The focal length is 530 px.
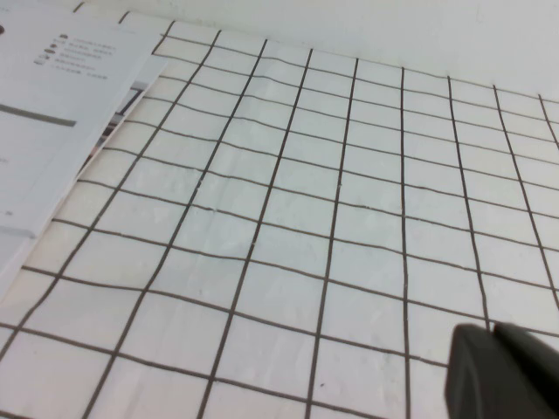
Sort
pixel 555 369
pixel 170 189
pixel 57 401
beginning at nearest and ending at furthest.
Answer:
pixel 555 369
pixel 57 401
pixel 170 189

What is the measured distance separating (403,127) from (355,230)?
16.1 centimetres

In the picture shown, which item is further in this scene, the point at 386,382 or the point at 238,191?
the point at 238,191

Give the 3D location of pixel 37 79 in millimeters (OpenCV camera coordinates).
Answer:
(-186, -109, 412)

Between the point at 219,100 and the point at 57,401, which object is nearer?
the point at 57,401

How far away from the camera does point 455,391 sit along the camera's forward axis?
11.3 cm

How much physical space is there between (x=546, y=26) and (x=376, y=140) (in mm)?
234

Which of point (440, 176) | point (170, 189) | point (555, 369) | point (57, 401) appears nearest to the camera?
point (555, 369)

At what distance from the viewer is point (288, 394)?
0.850 ft

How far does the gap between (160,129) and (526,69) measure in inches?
15.54

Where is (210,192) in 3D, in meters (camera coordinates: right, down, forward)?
(-0.046, -0.020, 0.362)

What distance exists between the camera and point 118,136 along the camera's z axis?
0.391 m

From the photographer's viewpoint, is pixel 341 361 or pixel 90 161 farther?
pixel 90 161

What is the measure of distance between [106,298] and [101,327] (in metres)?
0.019

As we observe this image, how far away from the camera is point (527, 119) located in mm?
537

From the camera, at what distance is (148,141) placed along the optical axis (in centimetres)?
39.4

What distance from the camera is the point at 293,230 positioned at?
1.140ft

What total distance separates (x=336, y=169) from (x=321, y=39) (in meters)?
0.214

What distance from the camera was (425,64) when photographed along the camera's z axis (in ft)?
1.866

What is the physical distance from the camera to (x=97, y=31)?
0.490 meters

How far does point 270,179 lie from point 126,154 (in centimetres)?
10.4

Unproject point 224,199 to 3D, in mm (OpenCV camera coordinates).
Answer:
(-36, -15, 359)

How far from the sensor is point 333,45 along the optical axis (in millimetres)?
564
